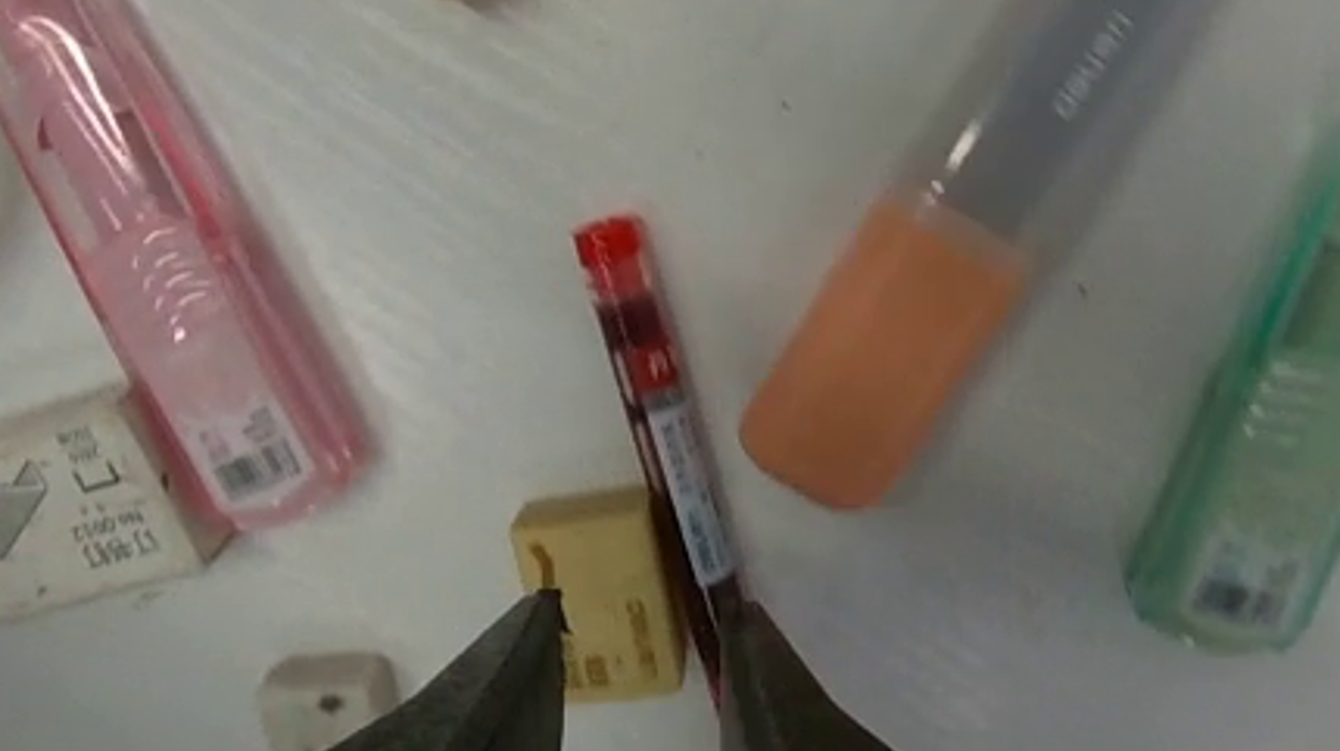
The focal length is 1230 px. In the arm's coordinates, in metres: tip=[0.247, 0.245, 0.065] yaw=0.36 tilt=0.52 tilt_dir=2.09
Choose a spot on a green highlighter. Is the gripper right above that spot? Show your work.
Green highlighter: at (1235, 556)
Spot straight below the gripper: (672, 501)
Offset right in the image ≈ 0.084 m
Offset up in the image ≈ -0.005 m
Image right, in the arm's axes = (cos(yaw), sin(yaw)) = (cos(0.36), sin(0.36)) = (0.936, 0.352)
Image up, in the arm's axes = (-sin(yaw), cos(yaw)) = (-0.352, 0.936)
Move = offset right × image right + offset up × image up = 0.084 × (0.936, 0.352) + (-0.005) × (-0.352, 0.936) = (0.080, 0.025) m
New position = tip + move = (0.247, 0.245) + (0.080, 0.025) = (0.327, 0.270) m
Distance to move = √(0.080² + 0.025²) = 0.084 m
Lined up (within 0.02 m)? 0.084 ≥ 0.02, so no
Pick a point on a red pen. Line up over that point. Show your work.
Red pen: at (702, 559)
Spot straight below the gripper: (672, 501)
Offset right in the image ≈ 0.005 m
Offset up in the image ≈ -0.009 m
Image right, in the arm's axes = (cos(yaw), sin(yaw)) = (cos(0.36), sin(0.36)) = (0.936, 0.352)
Image up, in the arm's axes = (-sin(yaw), cos(yaw)) = (-0.352, 0.936)
Move = offset right × image right + offset up × image up = 0.005 × (0.936, 0.352) + (-0.009) × (-0.352, 0.936) = (0.008, -0.007) m
New position = tip + move = (0.247, 0.245) + (0.008, -0.007) = (0.255, 0.238) m
Distance to move = √(0.008² + (-0.007)²) = 0.011 m
Lined up before the move (within 0.02 m)? 0.011 < 0.02, so yes
